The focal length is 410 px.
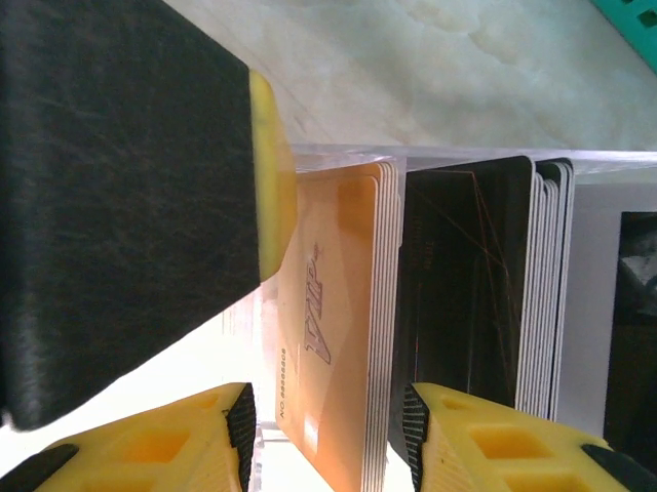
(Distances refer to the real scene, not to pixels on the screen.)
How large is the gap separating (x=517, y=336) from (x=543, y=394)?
1.4cm

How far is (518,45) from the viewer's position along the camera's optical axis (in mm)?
146

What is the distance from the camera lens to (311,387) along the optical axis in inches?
4.40

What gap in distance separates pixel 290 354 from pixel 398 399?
3.6 cm

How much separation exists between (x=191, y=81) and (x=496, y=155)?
0.403ft

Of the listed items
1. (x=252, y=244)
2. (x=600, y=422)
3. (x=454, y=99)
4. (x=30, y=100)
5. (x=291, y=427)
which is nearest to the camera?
(x=30, y=100)

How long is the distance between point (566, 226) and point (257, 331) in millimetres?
107

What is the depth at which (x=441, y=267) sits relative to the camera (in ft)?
0.318

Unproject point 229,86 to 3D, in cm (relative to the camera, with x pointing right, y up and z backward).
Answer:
(-1.5, 2.5, -6.2)

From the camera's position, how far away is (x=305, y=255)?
11.3 centimetres

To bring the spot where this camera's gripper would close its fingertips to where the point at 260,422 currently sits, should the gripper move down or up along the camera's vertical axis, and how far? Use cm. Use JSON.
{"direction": "down", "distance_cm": 3.0}

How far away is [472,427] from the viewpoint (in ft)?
0.228

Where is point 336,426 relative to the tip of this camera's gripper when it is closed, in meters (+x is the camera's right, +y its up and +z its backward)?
(0.001, -0.009, -0.007)

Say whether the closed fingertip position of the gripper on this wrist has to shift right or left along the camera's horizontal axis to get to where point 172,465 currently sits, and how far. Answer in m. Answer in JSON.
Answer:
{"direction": "left", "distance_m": 0.024}

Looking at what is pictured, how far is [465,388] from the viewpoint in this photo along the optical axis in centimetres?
9.1

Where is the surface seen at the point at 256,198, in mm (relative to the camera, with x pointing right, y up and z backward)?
(-12, 9, -67)

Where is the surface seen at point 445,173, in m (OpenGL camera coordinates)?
(0.028, 0.018, -0.096)

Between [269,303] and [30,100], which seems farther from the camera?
[269,303]

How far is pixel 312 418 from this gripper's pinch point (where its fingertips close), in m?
0.022

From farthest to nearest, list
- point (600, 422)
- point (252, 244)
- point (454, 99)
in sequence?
point (454, 99) > point (600, 422) > point (252, 244)

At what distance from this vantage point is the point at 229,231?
0.063m

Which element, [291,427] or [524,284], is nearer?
[524,284]

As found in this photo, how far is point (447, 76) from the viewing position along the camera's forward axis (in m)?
0.145

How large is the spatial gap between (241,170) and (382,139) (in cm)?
9.2

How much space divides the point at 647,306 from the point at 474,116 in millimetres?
88

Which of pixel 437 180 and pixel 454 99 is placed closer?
pixel 437 180

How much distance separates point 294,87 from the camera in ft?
0.469
